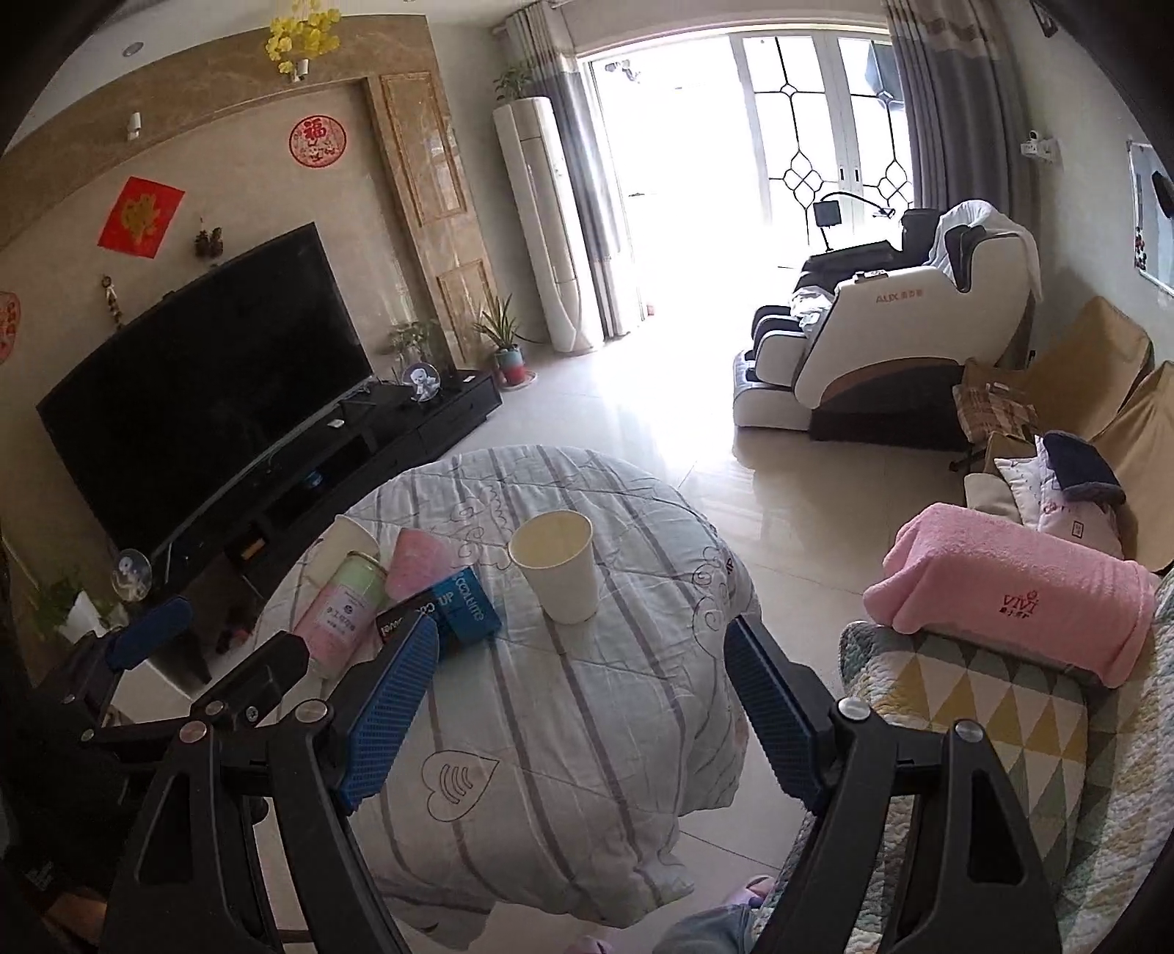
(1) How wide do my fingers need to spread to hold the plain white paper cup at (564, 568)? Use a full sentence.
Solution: The plain white paper cup at (564, 568) is approximately 6.1 cm in width.
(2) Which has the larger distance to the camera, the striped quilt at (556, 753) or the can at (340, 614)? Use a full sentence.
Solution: Comparing the striped quilt at (556, 753) with the can at (340, 614), the object at greater depth is the can.
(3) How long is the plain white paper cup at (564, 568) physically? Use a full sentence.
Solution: The overall length of the plain white paper cup at (564, 568) works out to 10.0 cm.
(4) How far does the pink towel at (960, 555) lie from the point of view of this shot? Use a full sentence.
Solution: The distance from the camera to the pink towel at (960, 555) is 50.1 cm.
